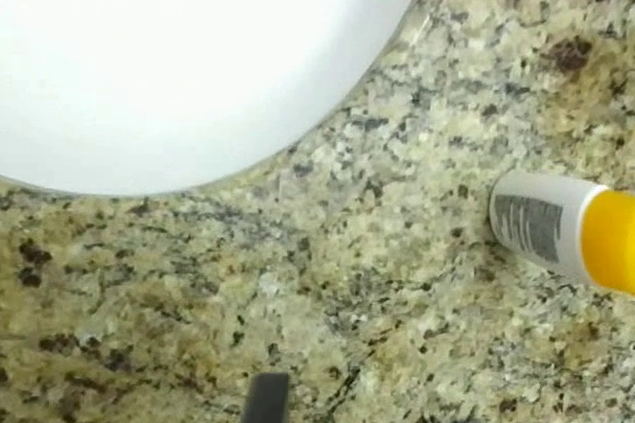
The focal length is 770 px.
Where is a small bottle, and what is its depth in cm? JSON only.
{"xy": [579, 226], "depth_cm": 30.1}
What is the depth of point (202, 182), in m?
0.35
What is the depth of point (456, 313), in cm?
39.8
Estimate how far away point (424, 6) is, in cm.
35.4
